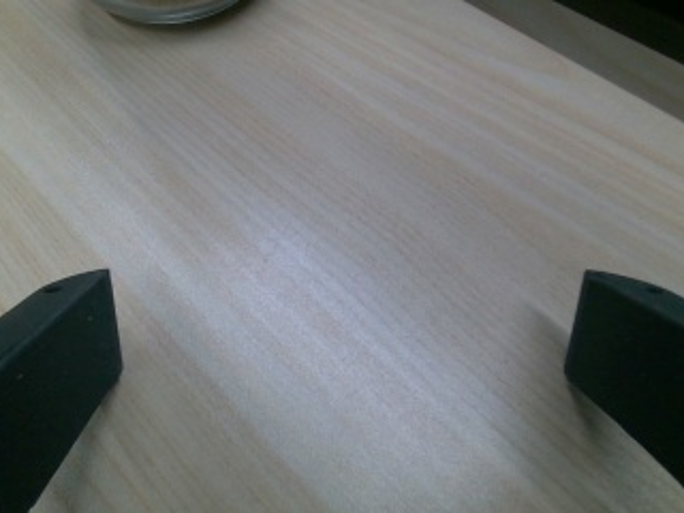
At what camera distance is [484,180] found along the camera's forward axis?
17.1 cm

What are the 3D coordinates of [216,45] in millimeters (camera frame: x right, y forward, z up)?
(-54, 197, 91)

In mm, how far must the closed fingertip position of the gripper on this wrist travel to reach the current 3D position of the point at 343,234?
44

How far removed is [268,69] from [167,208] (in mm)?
78

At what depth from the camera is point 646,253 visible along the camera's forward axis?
6.34 inches

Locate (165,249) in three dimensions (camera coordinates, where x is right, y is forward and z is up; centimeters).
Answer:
(-5.7, 14.6, 0.2)

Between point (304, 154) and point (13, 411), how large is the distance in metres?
0.13

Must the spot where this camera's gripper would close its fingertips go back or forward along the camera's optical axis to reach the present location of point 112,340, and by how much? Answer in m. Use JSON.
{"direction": "back", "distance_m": 0.024}

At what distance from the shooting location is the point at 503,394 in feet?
0.44

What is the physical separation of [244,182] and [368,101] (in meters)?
0.06

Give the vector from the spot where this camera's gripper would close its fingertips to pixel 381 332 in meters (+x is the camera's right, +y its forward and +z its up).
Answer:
(0.013, 0.027, -0.016)

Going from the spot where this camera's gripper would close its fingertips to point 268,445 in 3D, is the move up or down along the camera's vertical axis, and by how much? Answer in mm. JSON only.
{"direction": "down", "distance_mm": 43}

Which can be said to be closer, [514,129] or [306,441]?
[306,441]

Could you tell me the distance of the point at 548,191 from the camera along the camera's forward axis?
0.558 feet

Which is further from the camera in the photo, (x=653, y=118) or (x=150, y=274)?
(x=653, y=118)

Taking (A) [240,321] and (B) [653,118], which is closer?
(A) [240,321]

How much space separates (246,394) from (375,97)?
0.412ft

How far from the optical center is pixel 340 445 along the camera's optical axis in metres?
0.12

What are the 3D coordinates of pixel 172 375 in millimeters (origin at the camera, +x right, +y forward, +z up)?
(-47, 126, -33)

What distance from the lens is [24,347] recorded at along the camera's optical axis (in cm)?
6.3

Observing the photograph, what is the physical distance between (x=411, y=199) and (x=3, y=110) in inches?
6.30

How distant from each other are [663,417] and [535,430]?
0.05 meters

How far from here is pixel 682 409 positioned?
78 millimetres

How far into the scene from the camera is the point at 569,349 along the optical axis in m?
0.11

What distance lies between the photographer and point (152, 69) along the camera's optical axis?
0.19 meters
